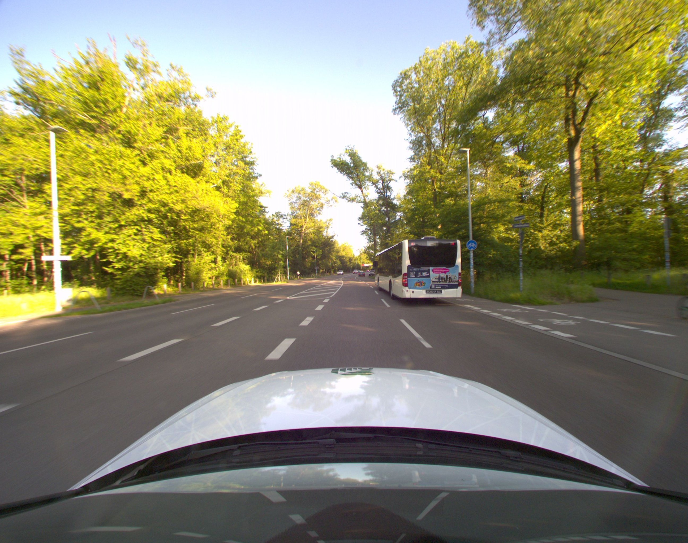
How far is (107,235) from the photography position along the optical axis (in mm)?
15581

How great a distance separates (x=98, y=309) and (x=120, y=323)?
17.8 feet

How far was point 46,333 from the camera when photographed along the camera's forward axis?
7.03 metres

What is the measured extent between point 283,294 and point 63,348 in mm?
13043

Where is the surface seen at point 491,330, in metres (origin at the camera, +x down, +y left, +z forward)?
(1.53, -3.68, 6.61)

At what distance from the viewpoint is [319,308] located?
1125 centimetres

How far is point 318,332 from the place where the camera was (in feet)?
22.6

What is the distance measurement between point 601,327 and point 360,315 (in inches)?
264

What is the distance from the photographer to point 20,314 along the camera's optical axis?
11.1m

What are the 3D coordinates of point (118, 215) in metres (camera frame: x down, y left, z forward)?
(-3.14, 13.51, 15.09)

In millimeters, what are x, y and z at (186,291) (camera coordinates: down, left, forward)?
(1966, 14955, 23778)

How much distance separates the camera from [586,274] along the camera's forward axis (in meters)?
16.3

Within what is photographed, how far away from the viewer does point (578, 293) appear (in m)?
11.4

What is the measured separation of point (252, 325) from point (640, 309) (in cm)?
1343

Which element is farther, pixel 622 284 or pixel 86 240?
pixel 86 240

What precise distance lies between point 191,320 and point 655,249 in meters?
30.6

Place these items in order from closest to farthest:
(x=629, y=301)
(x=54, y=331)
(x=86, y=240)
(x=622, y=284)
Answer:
(x=54, y=331)
(x=629, y=301)
(x=622, y=284)
(x=86, y=240)

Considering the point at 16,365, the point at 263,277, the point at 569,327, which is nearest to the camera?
the point at 16,365

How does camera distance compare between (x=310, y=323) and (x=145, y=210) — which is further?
(x=145, y=210)

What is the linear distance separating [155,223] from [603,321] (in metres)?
24.6

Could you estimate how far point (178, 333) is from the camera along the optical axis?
6.83 metres

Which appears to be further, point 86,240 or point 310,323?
point 86,240

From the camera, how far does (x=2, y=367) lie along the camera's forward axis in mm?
4473
